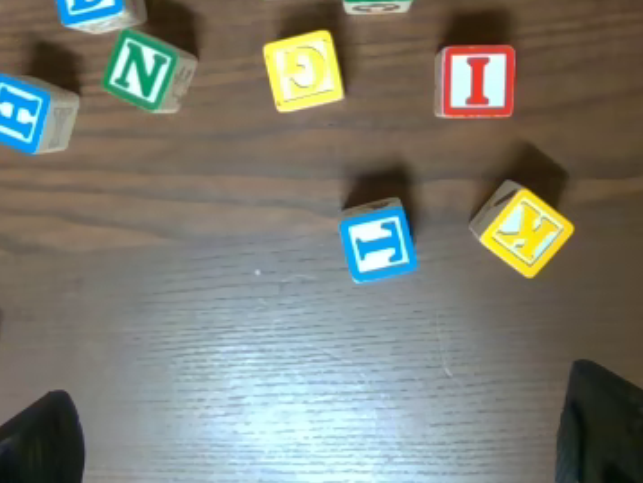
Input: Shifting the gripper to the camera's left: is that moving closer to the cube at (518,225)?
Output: No.
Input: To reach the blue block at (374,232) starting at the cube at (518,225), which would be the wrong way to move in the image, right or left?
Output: Right.
